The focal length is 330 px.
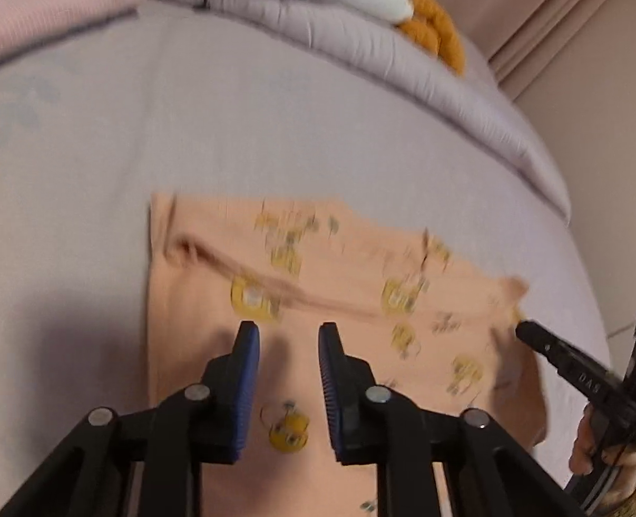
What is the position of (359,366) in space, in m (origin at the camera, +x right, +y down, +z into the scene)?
(0.013, 0.033, 0.095)

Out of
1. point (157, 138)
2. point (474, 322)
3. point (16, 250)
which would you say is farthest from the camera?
point (474, 322)

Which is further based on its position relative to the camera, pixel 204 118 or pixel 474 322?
pixel 474 322

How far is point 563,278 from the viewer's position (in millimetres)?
540

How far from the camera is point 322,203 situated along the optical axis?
257 mm

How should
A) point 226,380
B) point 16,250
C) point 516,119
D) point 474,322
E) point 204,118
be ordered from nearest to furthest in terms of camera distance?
1. point 226,380
2. point 16,250
3. point 204,118
4. point 474,322
5. point 516,119

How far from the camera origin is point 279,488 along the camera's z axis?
13.0 centimetres

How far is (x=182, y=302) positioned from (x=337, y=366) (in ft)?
0.333

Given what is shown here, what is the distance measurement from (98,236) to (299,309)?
13.0 cm

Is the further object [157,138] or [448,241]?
[448,241]

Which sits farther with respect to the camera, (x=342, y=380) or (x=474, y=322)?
(x=474, y=322)

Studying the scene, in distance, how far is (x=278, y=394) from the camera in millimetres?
157

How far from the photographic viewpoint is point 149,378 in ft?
0.438

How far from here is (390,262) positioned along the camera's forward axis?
0.875 ft

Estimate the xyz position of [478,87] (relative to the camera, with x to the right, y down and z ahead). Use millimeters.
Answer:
(439, -450, 702)

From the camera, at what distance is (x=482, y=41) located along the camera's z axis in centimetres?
108.0

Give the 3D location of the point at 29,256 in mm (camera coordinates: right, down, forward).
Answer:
(-161, 0, 128)

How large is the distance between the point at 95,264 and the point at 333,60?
0.449 m

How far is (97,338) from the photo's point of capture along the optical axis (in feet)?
0.442

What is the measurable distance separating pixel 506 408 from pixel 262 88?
40.4cm

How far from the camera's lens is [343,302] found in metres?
0.213

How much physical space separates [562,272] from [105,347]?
768 millimetres

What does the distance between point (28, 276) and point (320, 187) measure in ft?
0.761
